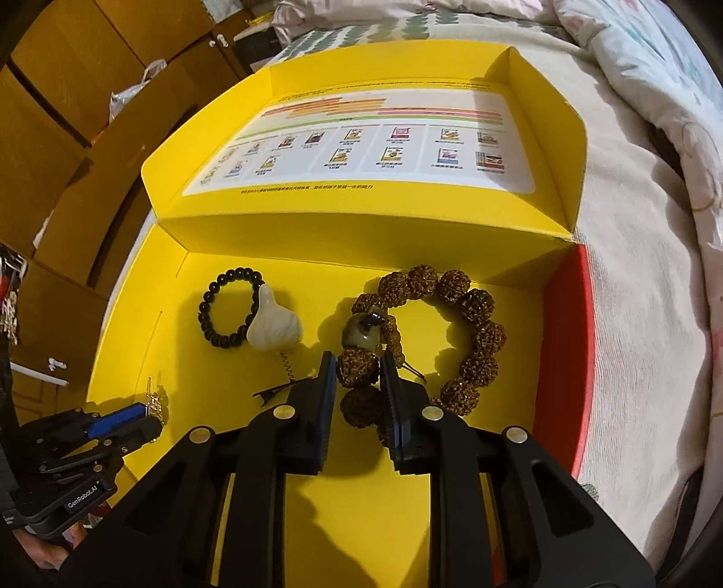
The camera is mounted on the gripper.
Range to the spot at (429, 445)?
0.07 metres
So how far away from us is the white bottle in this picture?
The camera can't see the white bottle from here.
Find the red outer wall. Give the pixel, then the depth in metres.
(564, 339), 0.11 metres
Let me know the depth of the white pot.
I can't answer that: there isn't a white pot in the photo.
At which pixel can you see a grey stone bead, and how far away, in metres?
(361, 332), 0.13 metres
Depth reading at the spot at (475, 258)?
0.14 metres
